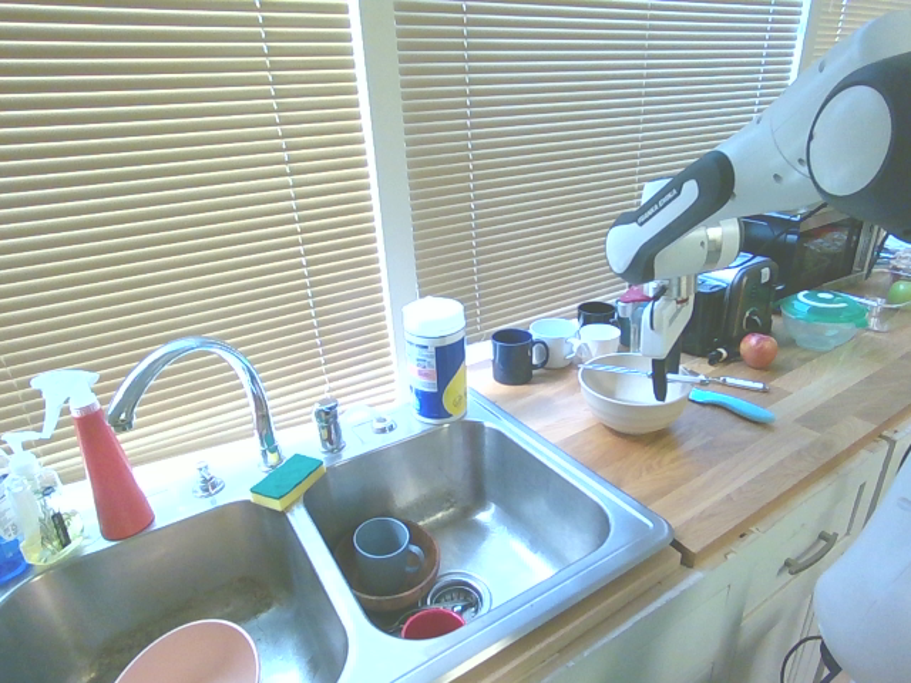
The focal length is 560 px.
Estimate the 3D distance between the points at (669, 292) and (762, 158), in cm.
32.9
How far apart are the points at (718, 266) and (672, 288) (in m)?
0.095
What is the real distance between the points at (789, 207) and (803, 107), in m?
0.115
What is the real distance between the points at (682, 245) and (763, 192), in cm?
17.6
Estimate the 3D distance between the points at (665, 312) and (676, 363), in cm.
18.1
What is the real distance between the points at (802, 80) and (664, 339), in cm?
40.9
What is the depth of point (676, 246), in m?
0.721
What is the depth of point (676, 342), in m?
0.950
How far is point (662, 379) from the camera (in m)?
0.888
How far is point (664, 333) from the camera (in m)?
0.821
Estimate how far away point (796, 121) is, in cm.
48.2
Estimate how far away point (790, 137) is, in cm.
49.3
